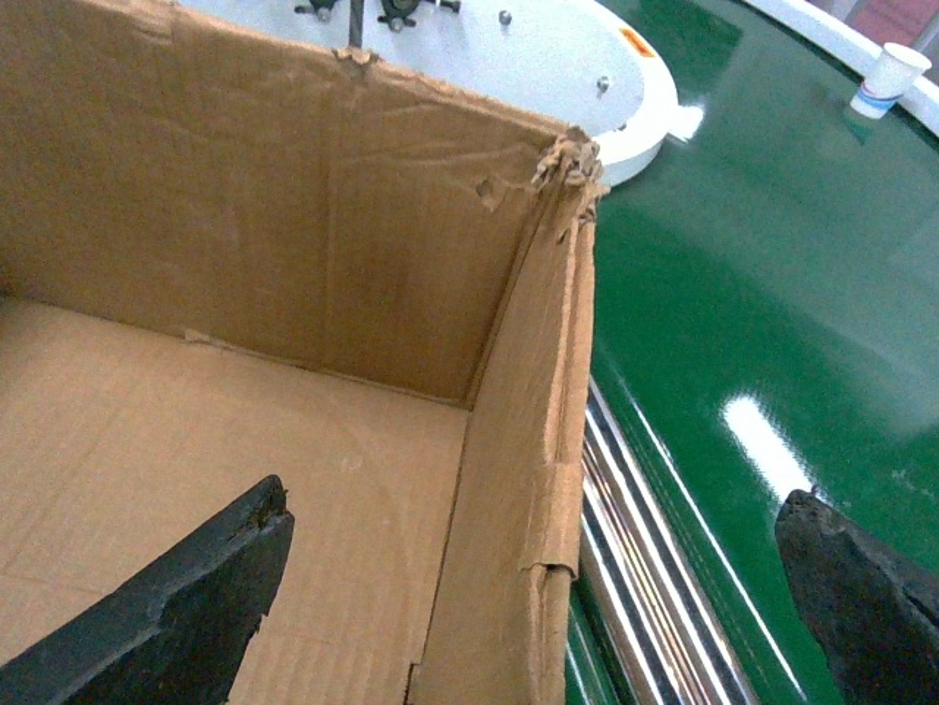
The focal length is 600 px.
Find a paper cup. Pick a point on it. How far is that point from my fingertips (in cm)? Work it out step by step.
Where the fingertips would meet: at (532, 499), depth ≈ 10.1 cm
Paper cup: at (891, 81), depth ≈ 89.9 cm
Forward = object depth - fingertip depth = 89.9 - 10.1 = 79.8 cm
Right of the fingertips ≈ 61.6 cm
Down from the fingertips ≈ -45.5 cm
Distance = √(forward² + right² + down²) = √(79.8² + 61.6² + (-45.5)²) = 110.6 cm
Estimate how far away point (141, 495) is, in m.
0.30
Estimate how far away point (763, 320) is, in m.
0.55
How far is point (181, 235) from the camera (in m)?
0.30
